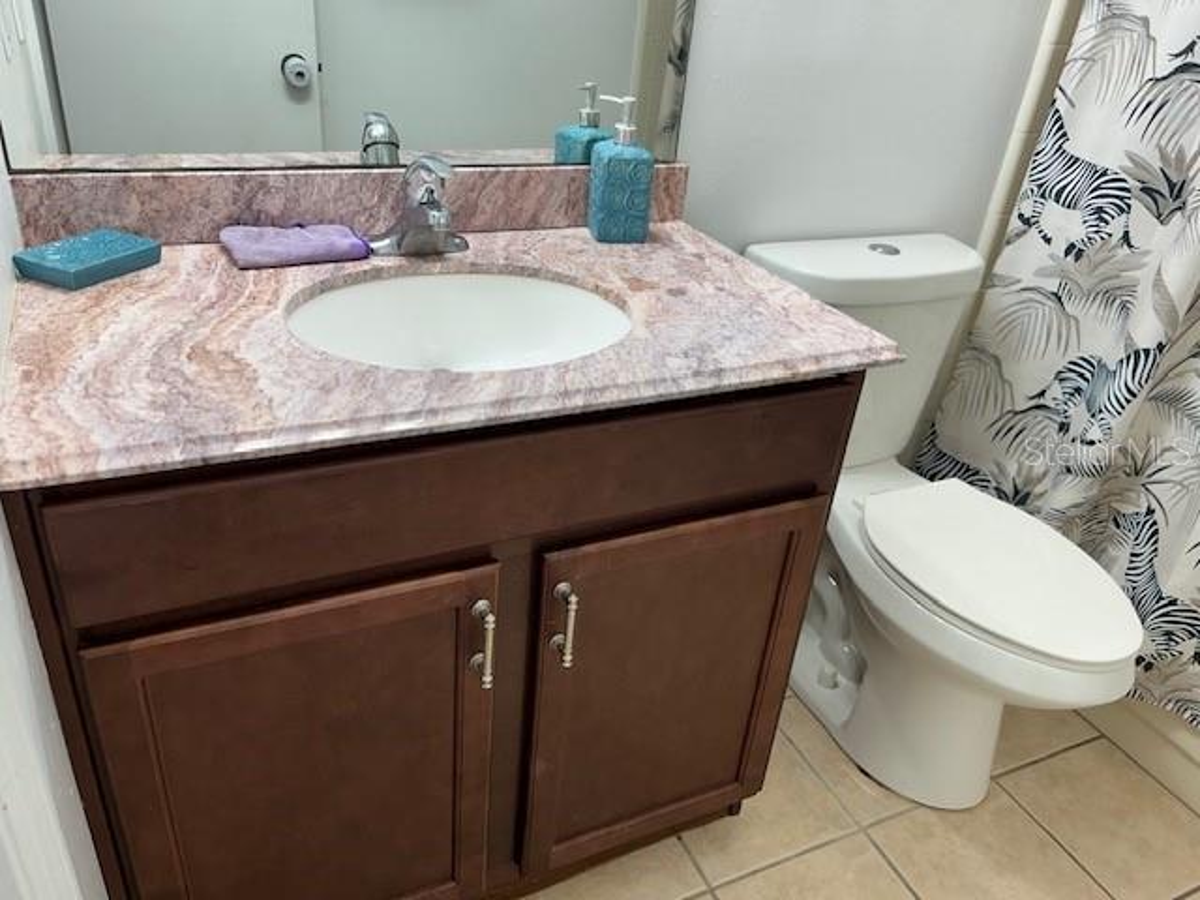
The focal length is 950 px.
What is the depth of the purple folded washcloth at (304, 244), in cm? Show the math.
Edge pixels: (222, 247), (369, 244)
Actual span ~ 18.1 cm
Apparent span = sqrt((369 - 222)**2 + (247 - 244)**2) = 147 px
Depth = focal length * actual span / apparent span = 950 * 18.1 / 147 = 117.0 cm
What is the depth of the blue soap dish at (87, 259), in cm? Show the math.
Edge pixels: (20, 278), (157, 241)
Actual span ~ 16.0 cm
Apparent span = sqrt((157 - 20)**2 + (278 - 241)**2) = 142 px
Depth = focal length * actual span / apparent span = 950 * 16.0 / 142 = 107.0 cm
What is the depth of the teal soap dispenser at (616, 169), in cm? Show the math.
Edge pixels: (627, 96), (616, 244)
Actual span ~ 20.6 cm
Apparent span = sqrt((627 - 616)**2 + (244 - 96)**2) = 148 px
Depth = focal length * actual span / apparent span = 950 * 20.6 / 148 = 132.2 cm
